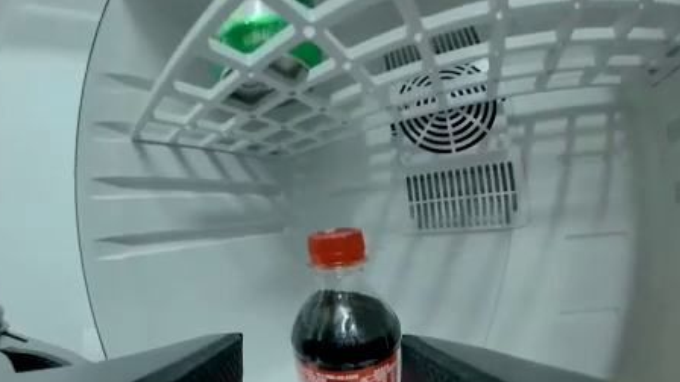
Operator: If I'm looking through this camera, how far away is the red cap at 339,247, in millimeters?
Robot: 107 millimeters.
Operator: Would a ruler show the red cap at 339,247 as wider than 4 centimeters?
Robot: no
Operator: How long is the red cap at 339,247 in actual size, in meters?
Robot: I'd guess 0.027 meters.
